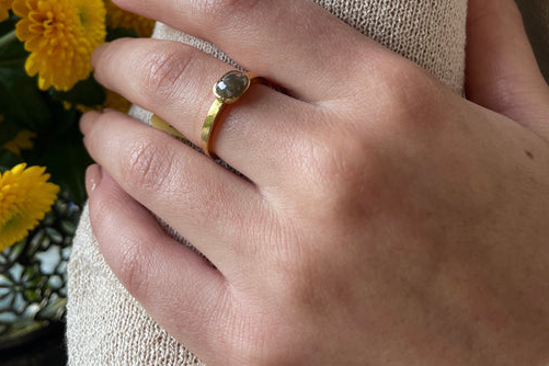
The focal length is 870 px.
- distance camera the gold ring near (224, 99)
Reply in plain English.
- It's roughly 24.3 cm from the lens.
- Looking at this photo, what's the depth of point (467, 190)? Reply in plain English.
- 23.2 cm or so.
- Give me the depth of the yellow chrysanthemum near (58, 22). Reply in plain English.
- Roughly 26.9 cm from the viewpoint.
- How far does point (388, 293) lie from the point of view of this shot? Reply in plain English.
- 22.6 cm.
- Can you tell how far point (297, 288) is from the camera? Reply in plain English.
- The depth is 22.6 cm.
